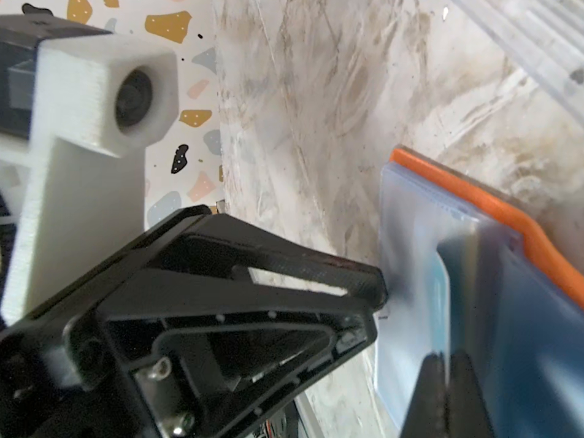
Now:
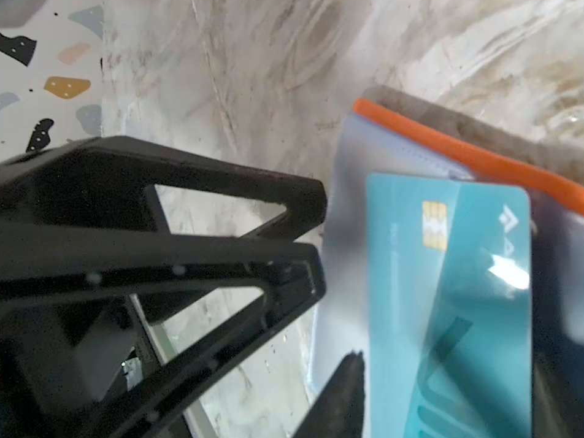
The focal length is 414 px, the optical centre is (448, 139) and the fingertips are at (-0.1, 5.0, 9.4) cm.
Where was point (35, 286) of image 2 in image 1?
[188, 321]
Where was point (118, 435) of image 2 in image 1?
[238, 420]
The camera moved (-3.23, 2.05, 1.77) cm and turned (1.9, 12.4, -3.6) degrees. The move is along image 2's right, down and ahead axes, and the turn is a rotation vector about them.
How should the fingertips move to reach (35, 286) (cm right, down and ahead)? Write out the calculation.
Match in image 1: (188, 321)
Lens distortion: small, but non-square pixels can throw off triangulation
Depth by eye: about 8.4 cm
Right of the camera: about -8.4 cm
Down from the camera: about 2.8 cm
From the fingertips = (right, down, depth) - fingertips = (-8.4, 2.8, 8.4) - (-0.1, 5.0, 9.4) = (-8.3, -2.2, -1.0) cm
Between the fingers? no
